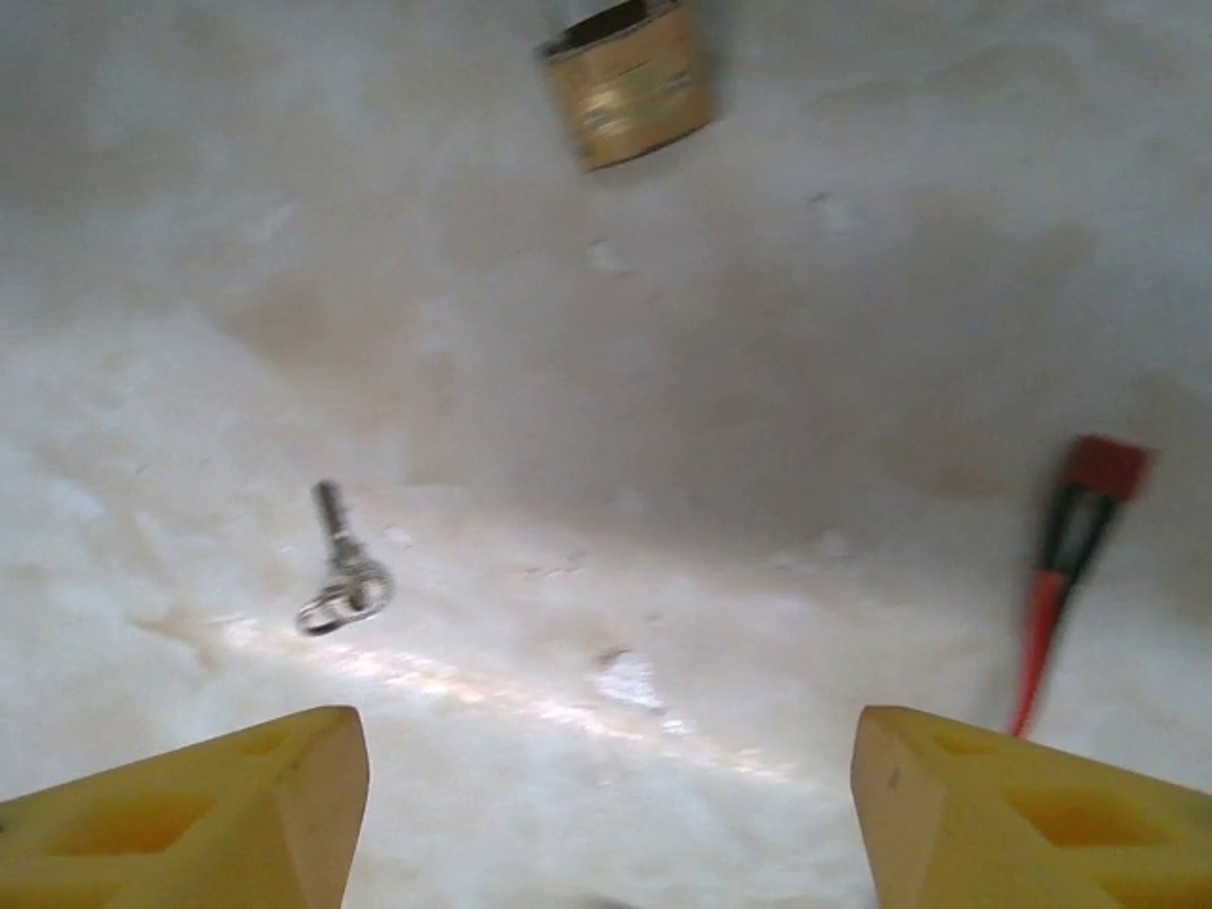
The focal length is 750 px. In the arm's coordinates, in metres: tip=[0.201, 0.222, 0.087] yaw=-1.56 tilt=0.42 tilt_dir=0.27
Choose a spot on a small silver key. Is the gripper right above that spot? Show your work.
Small silver key: pixel (343, 570)
Going straight down, the gripper lands at: (646, 599)
Error right in the image ≈ -0.072 m
Error up in the image ≈ 0.005 m
Image right, in the arm's axes = (cos(yaw), sin(yaw)) = (cos(-1.56), sin(-1.56)) = (0.011, -1.000)
Image up, in the arm's axes = (-sin(yaw), cos(yaw)) = (1.000, 0.011)
Move = error right · image right + error up · image up = -0.072 · (0.011, -1.000) + 0.005 · (1.000, 0.011) = (0.004, 0.072) m
Target = tip + move = (0.201, 0.222) + (0.004, 0.072) = (0.205, 0.294) m
Length of the move = √(0.004² + 0.072²) = 0.072 m
Lined up (within 0.02 m)? 0.072 ≥ 0.02, so no
